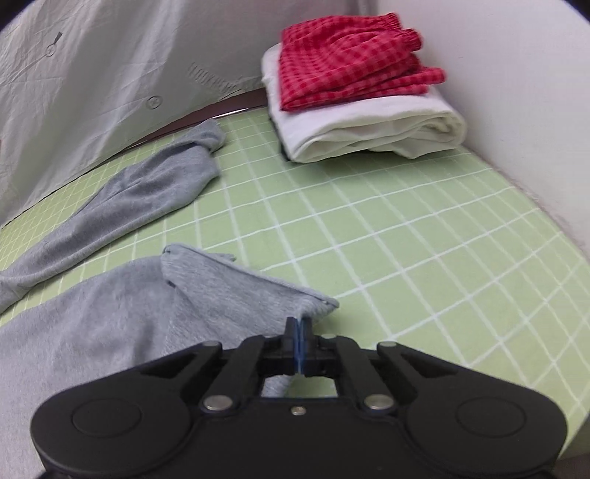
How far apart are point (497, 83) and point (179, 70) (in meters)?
0.510

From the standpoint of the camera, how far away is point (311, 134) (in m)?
0.252

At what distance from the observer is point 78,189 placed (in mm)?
339

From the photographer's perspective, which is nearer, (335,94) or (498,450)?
(498,450)

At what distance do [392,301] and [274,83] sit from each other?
0.298 m

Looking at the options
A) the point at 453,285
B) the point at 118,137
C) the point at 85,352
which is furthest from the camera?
the point at 118,137

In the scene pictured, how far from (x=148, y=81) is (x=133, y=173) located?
0.200m

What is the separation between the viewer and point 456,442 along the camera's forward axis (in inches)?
1.50

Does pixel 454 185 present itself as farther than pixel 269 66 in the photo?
No

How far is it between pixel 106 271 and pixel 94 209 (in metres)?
0.098

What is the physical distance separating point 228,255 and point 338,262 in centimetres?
8.9

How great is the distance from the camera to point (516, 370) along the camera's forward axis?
0.463ft

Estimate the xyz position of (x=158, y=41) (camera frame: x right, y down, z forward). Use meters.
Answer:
(-0.241, -0.364, 0.311)

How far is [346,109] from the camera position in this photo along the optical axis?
0.827 ft

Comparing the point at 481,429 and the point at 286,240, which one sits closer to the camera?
the point at 481,429

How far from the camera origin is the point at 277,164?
1.057 feet

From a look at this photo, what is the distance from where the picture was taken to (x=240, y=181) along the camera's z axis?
30.1cm

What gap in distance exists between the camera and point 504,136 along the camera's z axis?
0.277 metres

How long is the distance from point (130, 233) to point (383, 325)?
0.260 meters

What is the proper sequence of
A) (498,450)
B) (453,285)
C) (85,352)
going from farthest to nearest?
(453,285)
(85,352)
(498,450)

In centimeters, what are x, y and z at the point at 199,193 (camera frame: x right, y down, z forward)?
(-11.4, -7.0, 28.8)

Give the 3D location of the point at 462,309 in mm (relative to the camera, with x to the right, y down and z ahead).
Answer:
(122, 40, 181)

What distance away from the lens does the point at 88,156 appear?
0.408 m
